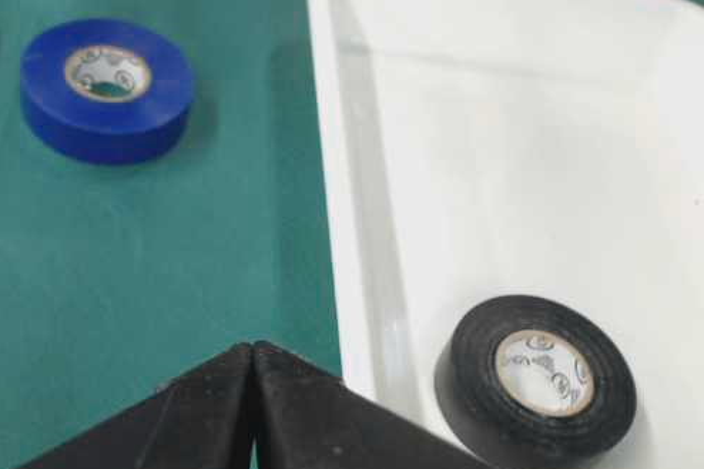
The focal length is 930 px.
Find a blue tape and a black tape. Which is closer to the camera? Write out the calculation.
Blue tape: at (103, 109), depth: about 37.0 cm
Black tape: at (519, 438), depth: about 29.7 cm
Comparison: 29.7 < 37.0
Closer to the camera: black tape
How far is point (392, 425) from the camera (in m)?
0.10
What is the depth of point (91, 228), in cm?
35.4
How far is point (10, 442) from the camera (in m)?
0.29
